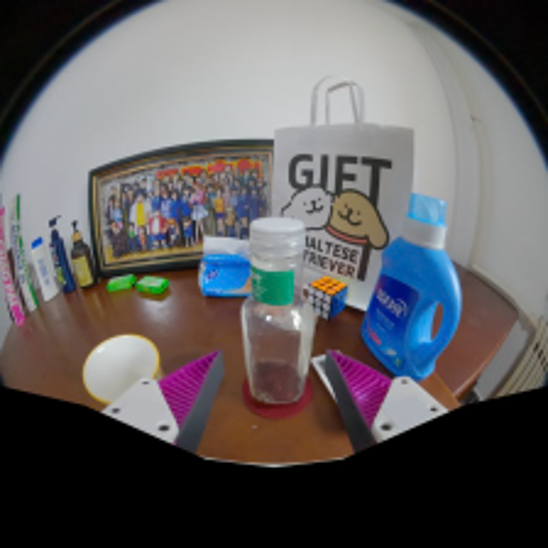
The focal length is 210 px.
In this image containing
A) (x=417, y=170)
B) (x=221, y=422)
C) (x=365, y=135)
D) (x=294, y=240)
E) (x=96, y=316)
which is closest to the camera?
(x=294, y=240)

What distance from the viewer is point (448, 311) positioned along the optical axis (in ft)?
0.570

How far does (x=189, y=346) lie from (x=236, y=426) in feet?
0.522

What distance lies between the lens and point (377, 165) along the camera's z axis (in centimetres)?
27.3

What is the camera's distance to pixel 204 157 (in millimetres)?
491

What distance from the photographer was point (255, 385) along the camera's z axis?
0.199m

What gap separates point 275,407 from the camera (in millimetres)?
217

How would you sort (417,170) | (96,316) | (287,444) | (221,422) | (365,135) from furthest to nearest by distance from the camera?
(417,170) → (96,316) → (365,135) → (221,422) → (287,444)

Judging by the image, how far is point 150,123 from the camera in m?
0.435

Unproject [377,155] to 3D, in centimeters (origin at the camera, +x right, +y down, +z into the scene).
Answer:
(15.9, -18.2, 26.6)

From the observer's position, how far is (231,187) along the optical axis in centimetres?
52.8

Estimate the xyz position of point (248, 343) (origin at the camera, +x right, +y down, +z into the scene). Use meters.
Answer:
(-0.024, 0.062, 0.179)

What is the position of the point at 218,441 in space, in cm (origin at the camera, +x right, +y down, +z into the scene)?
(-6.2, 18.6, 17.2)

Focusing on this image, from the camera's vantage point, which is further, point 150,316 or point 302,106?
point 302,106

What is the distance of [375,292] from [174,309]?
0.366 m

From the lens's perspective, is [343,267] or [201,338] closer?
[201,338]

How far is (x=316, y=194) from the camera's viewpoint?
0.377 metres

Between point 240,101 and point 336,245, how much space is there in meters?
0.519

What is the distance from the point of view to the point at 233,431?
187 millimetres

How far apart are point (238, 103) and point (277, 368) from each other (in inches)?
26.41

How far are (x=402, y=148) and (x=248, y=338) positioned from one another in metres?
0.323

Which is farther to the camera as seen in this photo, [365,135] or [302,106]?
[302,106]

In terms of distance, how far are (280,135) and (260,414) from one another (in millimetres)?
490
